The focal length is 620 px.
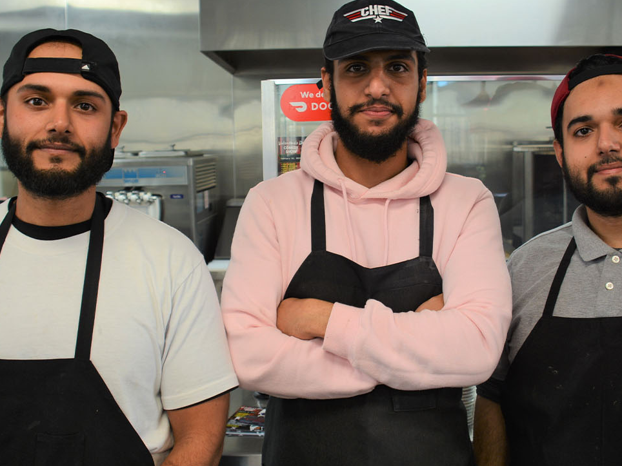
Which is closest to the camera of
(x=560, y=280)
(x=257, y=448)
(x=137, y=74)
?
(x=560, y=280)

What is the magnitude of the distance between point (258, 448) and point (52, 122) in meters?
1.12

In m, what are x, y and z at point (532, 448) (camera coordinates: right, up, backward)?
(0.49, -0.47, -1.35)

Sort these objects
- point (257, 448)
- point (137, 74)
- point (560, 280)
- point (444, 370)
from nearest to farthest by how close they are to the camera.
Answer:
point (444, 370), point (560, 280), point (257, 448), point (137, 74)

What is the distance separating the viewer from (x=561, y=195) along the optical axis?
9.19 ft

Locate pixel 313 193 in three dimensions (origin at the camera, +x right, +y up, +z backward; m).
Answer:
(0.01, 0.09, -1.39)

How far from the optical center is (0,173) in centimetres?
426

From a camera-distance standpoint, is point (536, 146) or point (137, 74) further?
point (137, 74)

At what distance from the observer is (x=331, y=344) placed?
1.17 metres

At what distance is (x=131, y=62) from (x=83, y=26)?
0.44 meters

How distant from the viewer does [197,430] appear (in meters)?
1.22

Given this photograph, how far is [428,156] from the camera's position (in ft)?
4.56

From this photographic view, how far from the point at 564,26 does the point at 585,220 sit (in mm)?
2179

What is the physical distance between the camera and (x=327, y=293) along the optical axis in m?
1.29

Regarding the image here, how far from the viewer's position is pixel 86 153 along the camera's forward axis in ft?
4.13

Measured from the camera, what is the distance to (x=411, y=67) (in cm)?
139

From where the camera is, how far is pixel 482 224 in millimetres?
1338

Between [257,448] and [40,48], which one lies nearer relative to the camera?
[40,48]

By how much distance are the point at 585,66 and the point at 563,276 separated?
483 millimetres

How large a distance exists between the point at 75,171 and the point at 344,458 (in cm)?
80

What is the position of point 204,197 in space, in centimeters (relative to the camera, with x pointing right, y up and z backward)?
(-66, 22, -382)

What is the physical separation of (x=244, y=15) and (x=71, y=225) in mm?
2252
